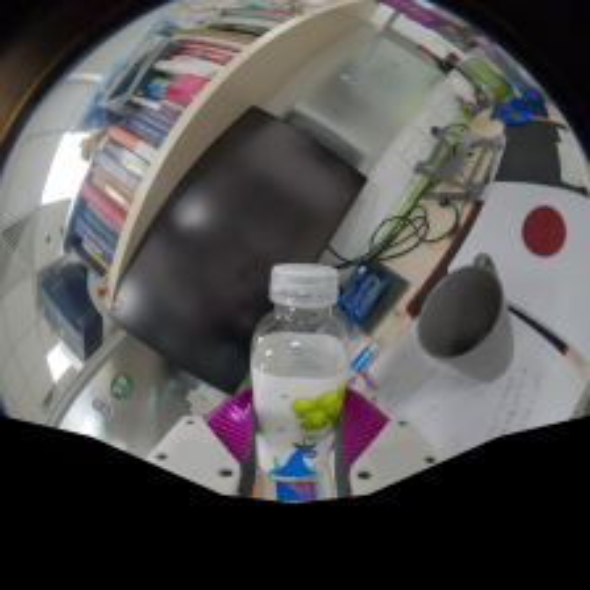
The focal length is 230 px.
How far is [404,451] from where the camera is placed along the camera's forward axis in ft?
0.213

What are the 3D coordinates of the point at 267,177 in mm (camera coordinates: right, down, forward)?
(-56, -223, 401)

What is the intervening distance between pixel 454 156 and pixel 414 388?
0.466 metres

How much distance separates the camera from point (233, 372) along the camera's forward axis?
42.5cm

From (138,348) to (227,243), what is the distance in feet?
0.954

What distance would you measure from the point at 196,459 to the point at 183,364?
0.400m

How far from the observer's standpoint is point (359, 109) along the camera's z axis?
43.6 centimetres

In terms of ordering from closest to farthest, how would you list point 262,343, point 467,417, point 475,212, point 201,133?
point 262,343 < point 467,417 < point 475,212 < point 201,133

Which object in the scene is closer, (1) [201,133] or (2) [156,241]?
(1) [201,133]

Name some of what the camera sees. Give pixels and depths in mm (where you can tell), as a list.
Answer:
- black monitor (225, 238): 398 mm
- grey cup (462, 317): 182 mm
- white tabletop (575, 362)

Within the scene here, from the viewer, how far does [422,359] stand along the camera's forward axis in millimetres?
264

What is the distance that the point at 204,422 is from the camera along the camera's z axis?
0.288ft

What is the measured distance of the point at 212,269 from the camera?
1.309 feet

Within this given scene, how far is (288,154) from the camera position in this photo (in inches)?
15.88

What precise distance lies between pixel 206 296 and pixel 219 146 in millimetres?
303

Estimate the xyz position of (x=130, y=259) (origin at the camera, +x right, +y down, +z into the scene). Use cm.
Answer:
(-32.6, -6.7, 36.0)

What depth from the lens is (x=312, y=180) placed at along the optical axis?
0.419 metres

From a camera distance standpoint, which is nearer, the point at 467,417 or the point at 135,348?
the point at 467,417
